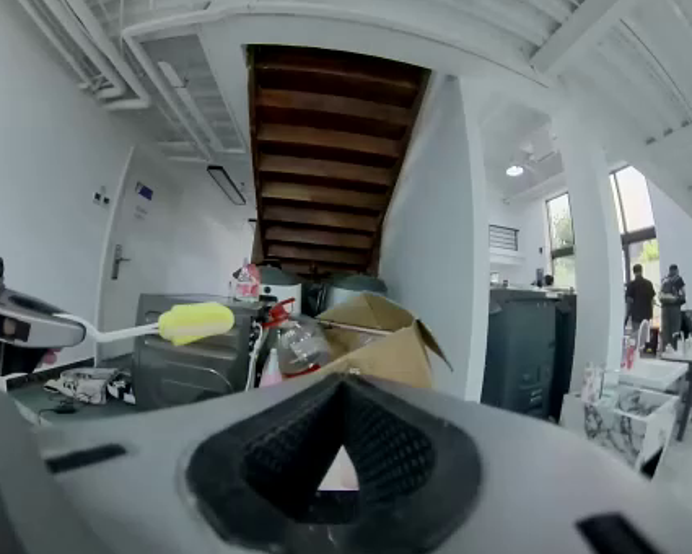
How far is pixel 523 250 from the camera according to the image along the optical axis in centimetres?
385.1

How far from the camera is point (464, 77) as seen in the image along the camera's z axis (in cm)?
120.1

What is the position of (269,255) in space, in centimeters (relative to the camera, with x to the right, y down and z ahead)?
(-86.4, -24.0, 269.2)

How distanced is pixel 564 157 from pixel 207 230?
4331 millimetres

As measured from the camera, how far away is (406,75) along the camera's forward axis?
1.381m

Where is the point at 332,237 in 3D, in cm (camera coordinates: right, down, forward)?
(-14.1, -42.4, 258.4)

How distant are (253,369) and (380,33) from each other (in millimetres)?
1800

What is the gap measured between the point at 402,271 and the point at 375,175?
871mm

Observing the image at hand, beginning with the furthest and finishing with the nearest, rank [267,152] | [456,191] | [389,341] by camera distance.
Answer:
[267,152] > [456,191] > [389,341]

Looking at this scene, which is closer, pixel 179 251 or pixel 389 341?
pixel 389 341

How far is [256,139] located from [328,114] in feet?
1.909

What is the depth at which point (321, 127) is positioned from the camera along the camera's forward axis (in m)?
1.715

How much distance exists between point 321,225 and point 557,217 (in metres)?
4.095

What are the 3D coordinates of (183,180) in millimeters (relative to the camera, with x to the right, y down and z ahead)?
(-2125, -1219, 2700)

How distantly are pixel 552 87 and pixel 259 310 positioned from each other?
226.2 cm

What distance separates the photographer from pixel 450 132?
1.346m

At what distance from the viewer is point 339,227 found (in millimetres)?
2388

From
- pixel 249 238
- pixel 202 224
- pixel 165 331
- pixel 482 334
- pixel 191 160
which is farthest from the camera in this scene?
pixel 249 238

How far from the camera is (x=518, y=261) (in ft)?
12.792

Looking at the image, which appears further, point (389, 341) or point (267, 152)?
point (267, 152)

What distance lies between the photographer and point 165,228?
2.509 m

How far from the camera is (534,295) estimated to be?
1.202 meters
